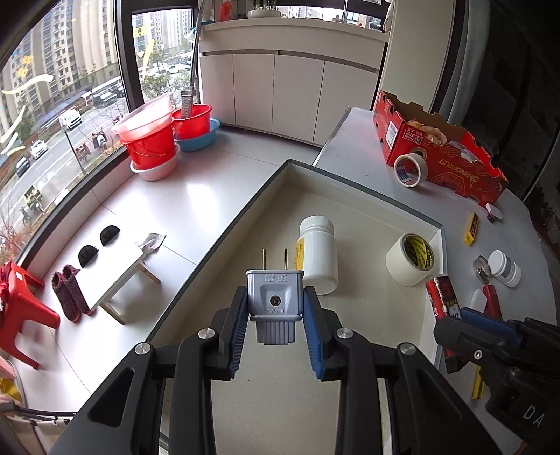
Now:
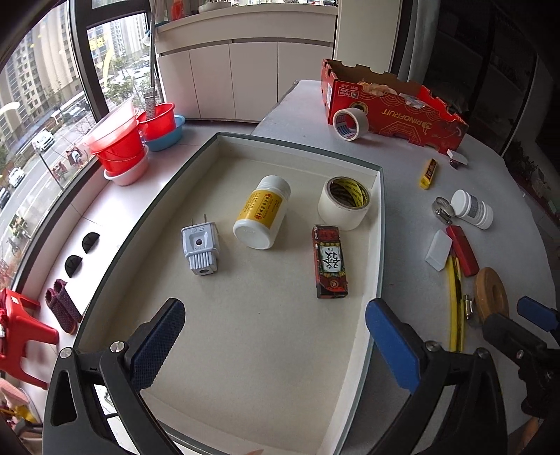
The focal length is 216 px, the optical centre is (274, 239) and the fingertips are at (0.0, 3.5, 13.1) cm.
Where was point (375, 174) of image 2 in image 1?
[436, 231]
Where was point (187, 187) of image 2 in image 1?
[254, 218]
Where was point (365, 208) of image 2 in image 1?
[430, 269]
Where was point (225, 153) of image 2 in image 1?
[292, 182]
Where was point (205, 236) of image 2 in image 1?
[286, 294]
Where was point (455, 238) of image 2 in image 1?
[490, 297]
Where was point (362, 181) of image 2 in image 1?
[427, 239]
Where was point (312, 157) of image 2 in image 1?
[381, 205]
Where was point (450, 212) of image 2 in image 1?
[487, 271]
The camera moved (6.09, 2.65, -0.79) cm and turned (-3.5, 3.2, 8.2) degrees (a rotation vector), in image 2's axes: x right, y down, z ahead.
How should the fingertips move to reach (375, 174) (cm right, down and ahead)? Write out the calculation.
Match in image 1: (436, 231)
Lens distortion: too large to triangulate
Depth ≈ 22.0 cm
Right of the camera ≈ 11.6 cm
Down from the camera ≈ -7.4 cm
From the fingertips = (right, down, depth) − fingertips = (11.6, -7.4, 22.0) − (0.0, 3.5, 13.1) = (11.6, -10.9, 8.9) cm
Between the fingers? no
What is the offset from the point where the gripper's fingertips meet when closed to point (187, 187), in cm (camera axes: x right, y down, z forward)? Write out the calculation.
Match in image 1: (254, 218)
Lens distortion: too large to triangulate
Depth ≈ 22.2 cm
Right of the camera ≈ -9.8 cm
Down from the camera ≈ -5.8 cm
From the fingertips = (right, down, depth) − fingertips = (-9.8, -5.8, 22.2) − (0.0, 3.5, 13.1) = (-9.8, -9.3, 9.1) cm
Between the fingers? no
